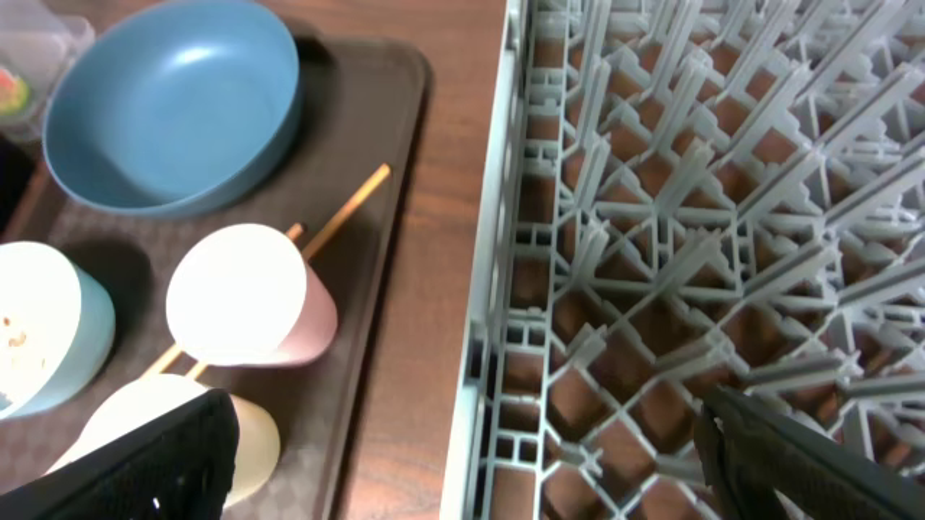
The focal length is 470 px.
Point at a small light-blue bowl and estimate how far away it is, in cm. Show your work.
Position in the image: (171, 122)
Opposite edges: (49, 109), (299, 109)
Apparent span = 299 - 49 = 250 px
Physical span ≈ 19.6 cm
Distance from the camera = focal length × physical span / apparent span = 470 × 19.6 / 250 = 36.8 cm
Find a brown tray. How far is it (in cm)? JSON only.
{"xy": [364, 77], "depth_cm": 39.9}
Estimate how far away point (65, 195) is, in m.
0.388
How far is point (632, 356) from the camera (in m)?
0.293
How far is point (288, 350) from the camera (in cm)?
25.3
